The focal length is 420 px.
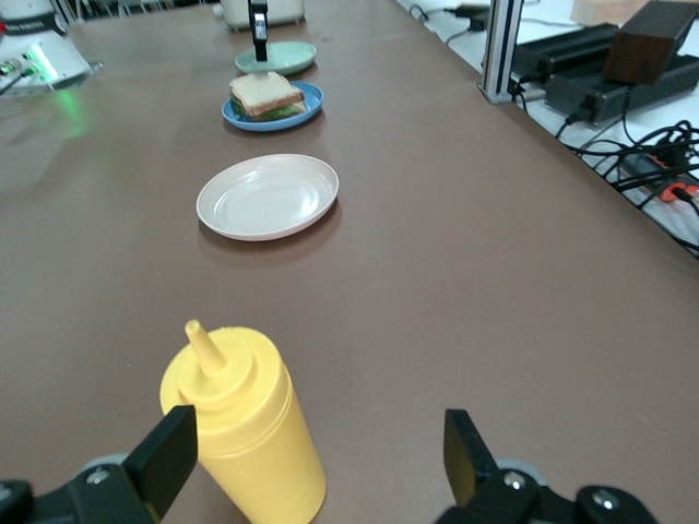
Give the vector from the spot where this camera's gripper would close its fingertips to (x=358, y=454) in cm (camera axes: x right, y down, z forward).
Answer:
(1.6, 9.2, 17.1)

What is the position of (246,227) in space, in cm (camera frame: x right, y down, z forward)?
(-14.0, -4.8, 55.9)

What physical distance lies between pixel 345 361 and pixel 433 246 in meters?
0.188

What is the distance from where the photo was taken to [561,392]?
35.9 centimetres

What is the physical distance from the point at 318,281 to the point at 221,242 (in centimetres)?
15.6

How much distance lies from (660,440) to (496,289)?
18.7cm

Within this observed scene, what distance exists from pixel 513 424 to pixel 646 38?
630mm

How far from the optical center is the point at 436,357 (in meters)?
0.394

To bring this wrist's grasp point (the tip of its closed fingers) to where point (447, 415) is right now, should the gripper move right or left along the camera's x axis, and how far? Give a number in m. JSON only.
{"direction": "right", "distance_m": 0.043}

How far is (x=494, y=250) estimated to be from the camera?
19.49 inches

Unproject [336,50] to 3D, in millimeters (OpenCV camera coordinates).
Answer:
(-40, -555, 1094)

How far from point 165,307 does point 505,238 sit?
15.89 inches

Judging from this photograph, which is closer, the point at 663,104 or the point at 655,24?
the point at 655,24

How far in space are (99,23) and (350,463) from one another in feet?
6.313

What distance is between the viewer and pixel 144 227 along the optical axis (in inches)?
23.25

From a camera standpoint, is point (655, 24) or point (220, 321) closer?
point (220, 321)

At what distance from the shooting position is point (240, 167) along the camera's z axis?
0.647 metres

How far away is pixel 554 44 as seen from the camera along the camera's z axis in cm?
84.9

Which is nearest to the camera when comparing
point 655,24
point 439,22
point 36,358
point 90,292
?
point 36,358

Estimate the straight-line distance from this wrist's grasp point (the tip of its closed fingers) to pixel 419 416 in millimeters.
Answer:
214

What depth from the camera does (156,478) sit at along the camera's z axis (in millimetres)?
119

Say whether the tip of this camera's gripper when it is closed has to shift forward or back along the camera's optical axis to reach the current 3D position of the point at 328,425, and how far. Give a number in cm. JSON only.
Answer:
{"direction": "forward", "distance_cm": 19.2}

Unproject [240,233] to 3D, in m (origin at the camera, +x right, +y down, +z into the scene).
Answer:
(-0.145, -0.040, 0.550)

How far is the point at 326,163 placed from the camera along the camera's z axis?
0.678m

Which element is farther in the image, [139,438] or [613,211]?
[613,211]

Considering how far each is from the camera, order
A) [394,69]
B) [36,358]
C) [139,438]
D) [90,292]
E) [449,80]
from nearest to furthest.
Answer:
[139,438], [36,358], [90,292], [449,80], [394,69]

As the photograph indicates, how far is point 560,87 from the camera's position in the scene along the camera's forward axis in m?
0.738
